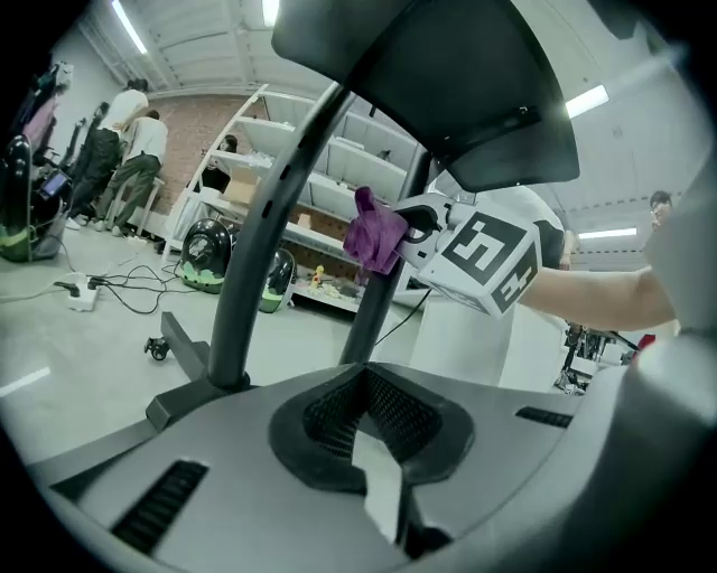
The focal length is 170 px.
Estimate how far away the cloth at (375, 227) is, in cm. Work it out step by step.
Actual size ≈ 7.8 cm
Edges: (363, 265), (383, 205)
Size in the image = √((383 − 363)² + (265 − 205)²) = 63 px
Distance = focal length × actual size / size in the image = 170 × 7.8 / 63 = 21.0 cm
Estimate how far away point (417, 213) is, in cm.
20.8
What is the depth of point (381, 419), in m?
0.08
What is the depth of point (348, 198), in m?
1.31
